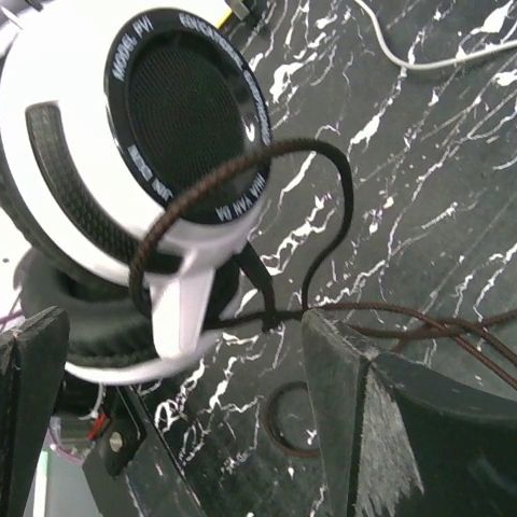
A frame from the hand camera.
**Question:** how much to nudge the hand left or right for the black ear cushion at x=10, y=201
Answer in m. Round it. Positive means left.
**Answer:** 0.05

